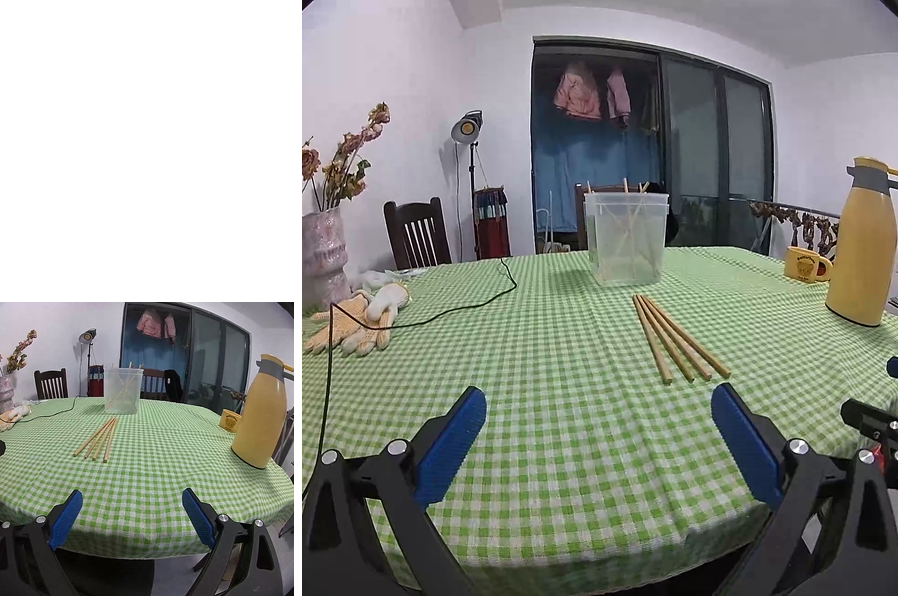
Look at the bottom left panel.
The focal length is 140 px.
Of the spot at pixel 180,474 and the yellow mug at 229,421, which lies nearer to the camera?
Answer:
The spot at pixel 180,474.
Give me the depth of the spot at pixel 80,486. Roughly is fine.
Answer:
189mm.
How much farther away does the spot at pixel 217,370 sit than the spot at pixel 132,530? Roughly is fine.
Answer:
1790mm.
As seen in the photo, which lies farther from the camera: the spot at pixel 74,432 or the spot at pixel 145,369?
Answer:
The spot at pixel 145,369.
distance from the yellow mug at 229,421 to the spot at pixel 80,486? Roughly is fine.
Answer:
566mm.
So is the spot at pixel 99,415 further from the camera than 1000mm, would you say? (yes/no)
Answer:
No.
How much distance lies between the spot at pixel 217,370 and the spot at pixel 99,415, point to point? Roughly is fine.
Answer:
2394mm.
